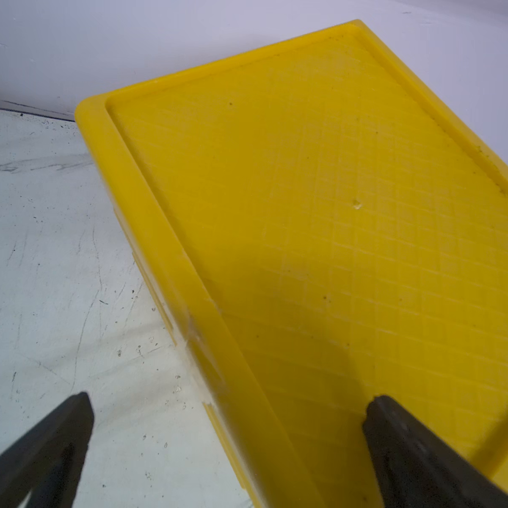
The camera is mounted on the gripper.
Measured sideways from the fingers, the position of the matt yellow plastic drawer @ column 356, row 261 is 5cm to the right.
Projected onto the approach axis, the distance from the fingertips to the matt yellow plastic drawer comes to 4cm.
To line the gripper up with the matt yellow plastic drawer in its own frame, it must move 3cm up.
